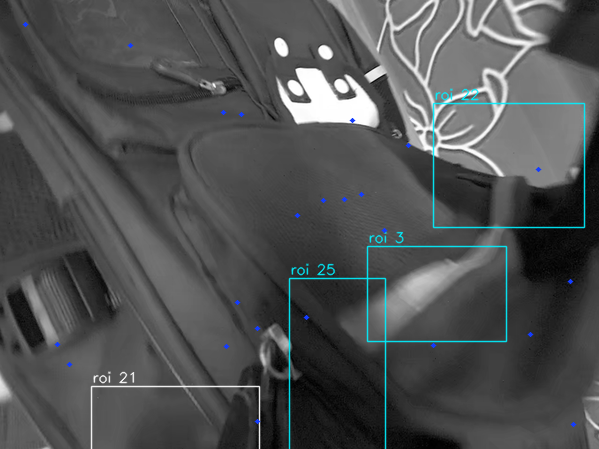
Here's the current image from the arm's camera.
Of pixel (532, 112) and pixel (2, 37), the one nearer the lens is pixel (2, 37).
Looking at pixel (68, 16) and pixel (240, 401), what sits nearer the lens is pixel (240, 401).
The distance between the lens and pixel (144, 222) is twelve centimetres.
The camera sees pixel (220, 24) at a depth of twenty-three centimetres.
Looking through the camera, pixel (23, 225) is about fifteen centimetres away.
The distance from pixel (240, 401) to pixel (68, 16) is twenty-two centimetres.
